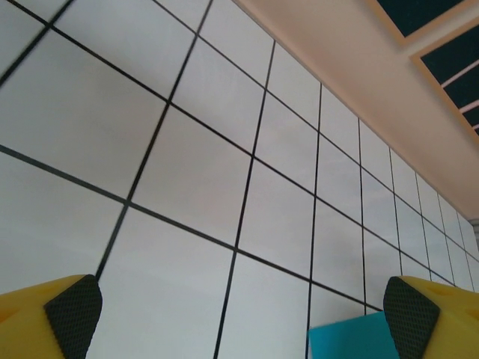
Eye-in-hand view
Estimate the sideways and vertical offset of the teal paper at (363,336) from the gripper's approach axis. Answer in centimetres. 11.1 centimetres right, 17.2 centimetres down
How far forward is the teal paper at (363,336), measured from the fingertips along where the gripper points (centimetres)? ~10.7 centimetres
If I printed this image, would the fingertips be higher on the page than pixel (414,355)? yes
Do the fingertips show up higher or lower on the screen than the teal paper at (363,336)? higher
